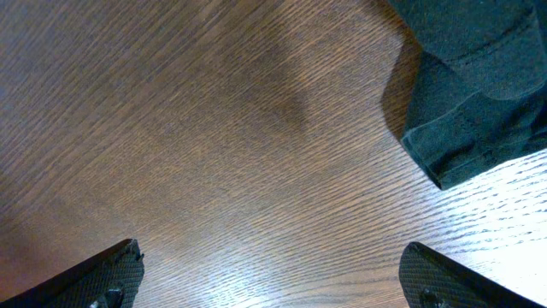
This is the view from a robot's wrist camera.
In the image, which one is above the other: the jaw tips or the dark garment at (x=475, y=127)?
The dark garment at (x=475, y=127).
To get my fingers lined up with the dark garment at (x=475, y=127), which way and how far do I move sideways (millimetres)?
Right: 92 millimetres.
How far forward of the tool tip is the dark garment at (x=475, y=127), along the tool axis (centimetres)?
Around 4.6 centimetres.
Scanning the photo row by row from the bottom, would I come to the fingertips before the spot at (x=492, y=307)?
No.
